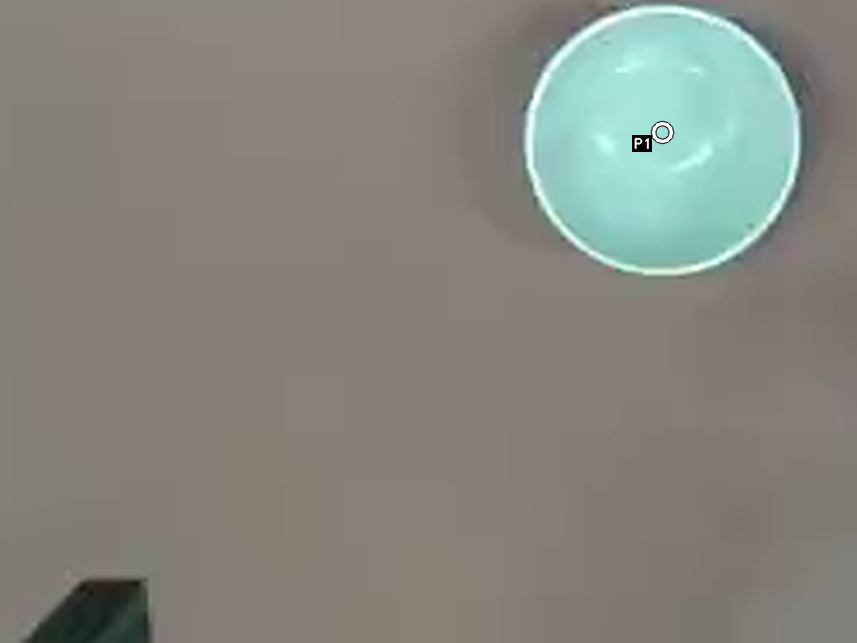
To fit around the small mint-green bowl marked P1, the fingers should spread 12.5cm.
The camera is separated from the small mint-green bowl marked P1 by 62.7cm.
